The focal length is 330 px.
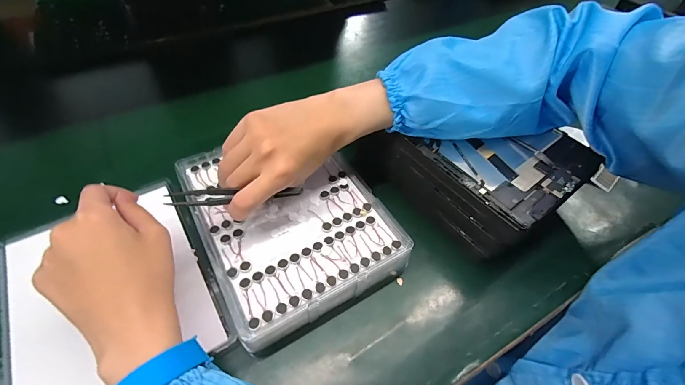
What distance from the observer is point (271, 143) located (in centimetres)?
26.8

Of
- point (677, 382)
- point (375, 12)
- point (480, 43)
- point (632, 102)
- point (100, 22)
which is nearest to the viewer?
point (677, 382)

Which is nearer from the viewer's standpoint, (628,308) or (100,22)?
(628,308)

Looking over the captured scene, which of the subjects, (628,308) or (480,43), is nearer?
(628,308)

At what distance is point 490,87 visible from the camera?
30.1 cm

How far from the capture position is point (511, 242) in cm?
29.3

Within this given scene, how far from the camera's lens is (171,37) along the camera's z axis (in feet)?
1.991

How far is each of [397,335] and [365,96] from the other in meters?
0.228

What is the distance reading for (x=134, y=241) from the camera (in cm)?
24.6

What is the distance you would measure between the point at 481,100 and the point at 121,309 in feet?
1.099

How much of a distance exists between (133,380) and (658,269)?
1.279 ft

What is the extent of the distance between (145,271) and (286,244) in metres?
0.116

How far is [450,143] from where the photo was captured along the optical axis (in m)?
0.344

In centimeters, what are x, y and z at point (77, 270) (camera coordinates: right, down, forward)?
(-18.3, 5.4, 22.4)

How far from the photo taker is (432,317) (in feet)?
1.023

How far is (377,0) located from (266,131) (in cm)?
61.5

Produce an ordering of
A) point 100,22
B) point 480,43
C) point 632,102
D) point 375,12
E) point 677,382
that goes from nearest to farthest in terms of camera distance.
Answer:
point 677,382
point 632,102
point 480,43
point 100,22
point 375,12

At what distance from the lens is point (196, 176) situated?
35.7cm

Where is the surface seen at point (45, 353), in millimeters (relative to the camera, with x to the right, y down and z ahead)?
(-260, 141, 285)

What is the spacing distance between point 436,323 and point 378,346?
61 mm

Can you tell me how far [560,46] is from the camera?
299mm

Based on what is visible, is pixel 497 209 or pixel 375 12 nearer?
pixel 497 209

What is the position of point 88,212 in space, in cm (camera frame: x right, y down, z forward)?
(-18.4, 1.4, 23.5)
